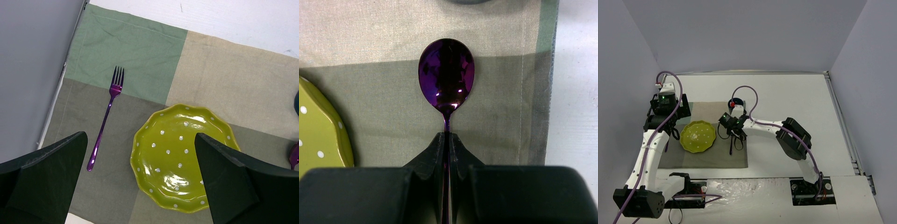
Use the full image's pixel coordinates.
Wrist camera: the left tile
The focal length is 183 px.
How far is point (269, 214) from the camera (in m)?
0.06
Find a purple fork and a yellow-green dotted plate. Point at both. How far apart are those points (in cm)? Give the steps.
Purple fork: pixel (103, 124), depth ≈ 35.8 cm
Yellow-green dotted plate: pixel (184, 155), depth ≈ 33.8 cm
Offset in the image plane ≈ 16.5 cm
Depth offset = 35.8 − 33.8 = 2.0 cm
Total distance = √(offset in the image plane² + depth offset²) = √(16.5² + 2.0²) = 16.6 cm
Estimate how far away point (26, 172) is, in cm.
7.5
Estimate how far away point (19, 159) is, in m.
0.09
